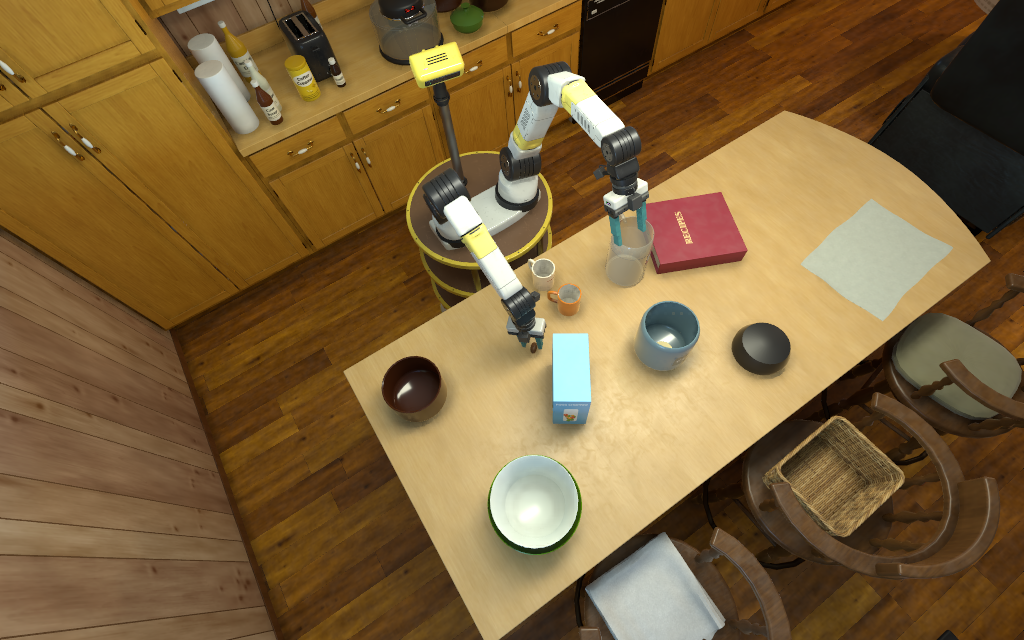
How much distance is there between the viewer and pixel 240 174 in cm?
223.1

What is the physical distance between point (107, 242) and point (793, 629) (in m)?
3.311

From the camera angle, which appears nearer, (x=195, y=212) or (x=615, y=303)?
(x=615, y=303)

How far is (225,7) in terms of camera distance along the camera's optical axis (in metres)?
2.242

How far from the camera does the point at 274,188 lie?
93.76 inches

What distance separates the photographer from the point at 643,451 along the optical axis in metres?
1.427

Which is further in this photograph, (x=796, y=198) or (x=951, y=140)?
(x=951, y=140)

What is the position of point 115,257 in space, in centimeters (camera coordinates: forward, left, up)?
(220.1, 179.2, 28.2)

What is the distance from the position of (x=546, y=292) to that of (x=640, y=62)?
2.304 meters

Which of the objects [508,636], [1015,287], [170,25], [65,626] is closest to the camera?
[65,626]

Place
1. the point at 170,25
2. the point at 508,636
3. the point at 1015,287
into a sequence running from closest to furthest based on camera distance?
the point at 1015,287 < the point at 508,636 < the point at 170,25

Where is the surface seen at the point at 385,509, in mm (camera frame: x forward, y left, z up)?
(2273, 590, -884)

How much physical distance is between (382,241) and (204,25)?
4.293ft

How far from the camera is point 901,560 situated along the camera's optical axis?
4.103 feet

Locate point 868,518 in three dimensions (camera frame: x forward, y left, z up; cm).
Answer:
(153.3, -112.2, -62.5)

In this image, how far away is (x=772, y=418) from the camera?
144.6 centimetres

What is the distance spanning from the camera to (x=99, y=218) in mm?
2038

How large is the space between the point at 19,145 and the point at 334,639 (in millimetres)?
2214

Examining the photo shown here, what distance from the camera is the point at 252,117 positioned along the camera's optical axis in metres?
2.141

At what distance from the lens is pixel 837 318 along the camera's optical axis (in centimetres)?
157.8

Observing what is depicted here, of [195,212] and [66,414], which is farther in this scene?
[195,212]

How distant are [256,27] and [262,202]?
0.843 metres

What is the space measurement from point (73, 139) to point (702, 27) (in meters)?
3.521
